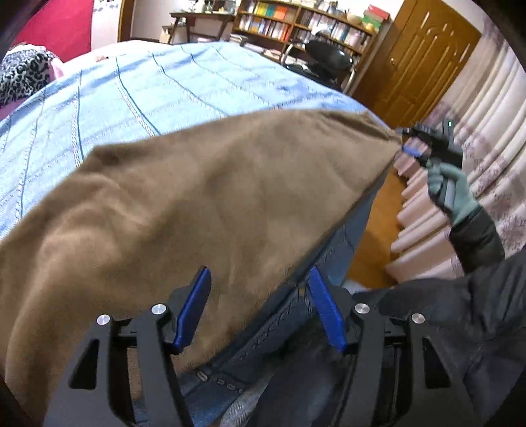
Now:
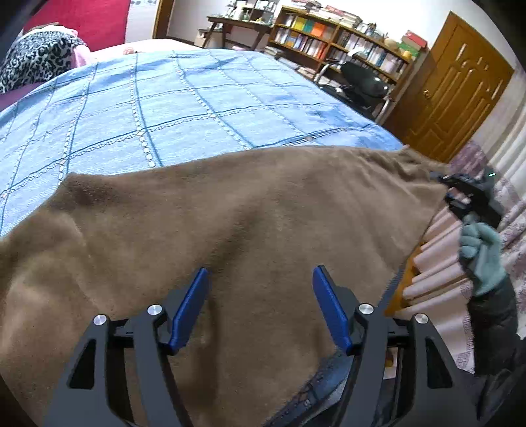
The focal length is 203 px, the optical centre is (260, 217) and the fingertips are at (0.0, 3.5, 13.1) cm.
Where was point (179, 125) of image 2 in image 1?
[169, 109]
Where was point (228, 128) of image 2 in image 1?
[209, 107]
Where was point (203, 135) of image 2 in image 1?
[191, 114]
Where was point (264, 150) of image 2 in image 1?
[241, 115]
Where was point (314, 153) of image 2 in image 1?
[281, 114]
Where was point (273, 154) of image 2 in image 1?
[248, 116]
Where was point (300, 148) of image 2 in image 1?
[269, 112]
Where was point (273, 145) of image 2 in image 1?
[247, 113]
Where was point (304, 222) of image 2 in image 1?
[277, 156]
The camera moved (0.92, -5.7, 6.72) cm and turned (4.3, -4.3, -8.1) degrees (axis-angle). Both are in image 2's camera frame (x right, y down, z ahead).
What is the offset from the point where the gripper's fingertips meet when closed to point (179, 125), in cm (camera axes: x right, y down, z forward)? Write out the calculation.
Same point in image 1: (169, 109)
Lens distortion: too large to triangulate
Estimated depth ~ 28.0 cm
Right of the camera ~ -12.9 cm
Down from the camera ~ -14.6 cm
From the fingertips = (right, down, depth) - fingertips = (-12.9, -14.6, 28.0) - (0.0, 3.5, 13.1) = (-12.9, -18.1, 14.9) cm
Is that point where the fingertips would close? no
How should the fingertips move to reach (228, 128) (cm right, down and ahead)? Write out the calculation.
Same point in image 1: (209, 107)
Lens distortion: too large to triangulate
Estimated depth ~ 30.5 cm
Right of the camera ~ -5.2 cm
Down from the camera ~ -14.5 cm
From the fingertips = (right, down, depth) - fingertips = (-5.2, -14.5, 30.5) - (0.0, 3.5, 13.1) = (-5.2, -18.0, 17.4) cm
Is that point where the fingertips would close? no
